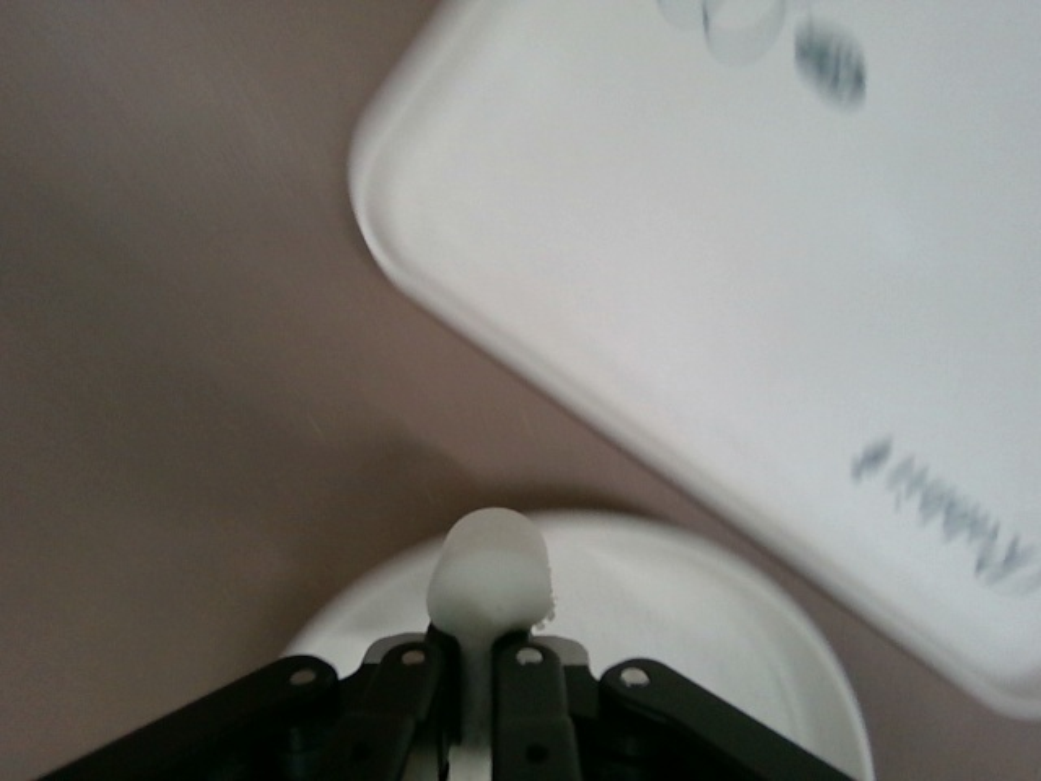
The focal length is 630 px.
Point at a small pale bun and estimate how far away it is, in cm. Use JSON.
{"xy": [488, 570], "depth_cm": 12.2}
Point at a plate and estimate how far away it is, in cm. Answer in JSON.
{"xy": [732, 627], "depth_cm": 20.2}
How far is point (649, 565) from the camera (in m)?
0.20
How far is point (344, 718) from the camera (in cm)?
9.3
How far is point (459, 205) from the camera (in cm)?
19.2
